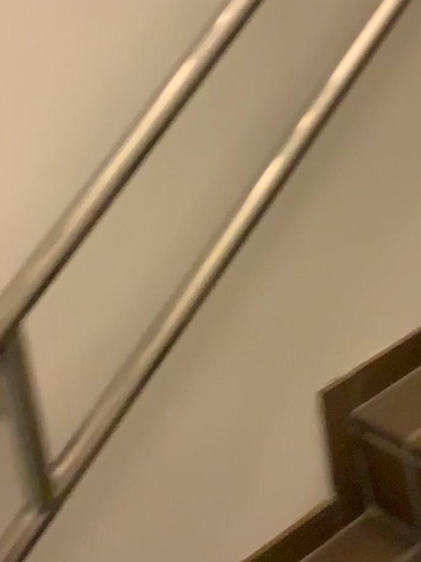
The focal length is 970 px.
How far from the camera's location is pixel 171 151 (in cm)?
113

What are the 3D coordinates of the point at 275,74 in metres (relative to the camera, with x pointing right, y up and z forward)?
(0.08, 0.25, 1.18)

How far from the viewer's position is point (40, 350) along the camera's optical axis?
107 cm

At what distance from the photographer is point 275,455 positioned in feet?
4.53

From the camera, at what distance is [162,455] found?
1.22 m

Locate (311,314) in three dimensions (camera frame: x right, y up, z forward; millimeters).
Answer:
(141, -46, 1362)

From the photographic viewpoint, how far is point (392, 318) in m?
1.48

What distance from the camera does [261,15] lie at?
1156 millimetres

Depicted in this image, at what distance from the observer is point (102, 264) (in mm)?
1089

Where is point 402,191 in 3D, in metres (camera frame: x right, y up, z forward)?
(0.28, 0.13, 1.43)

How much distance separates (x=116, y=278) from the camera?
111cm

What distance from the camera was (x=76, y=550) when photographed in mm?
1180
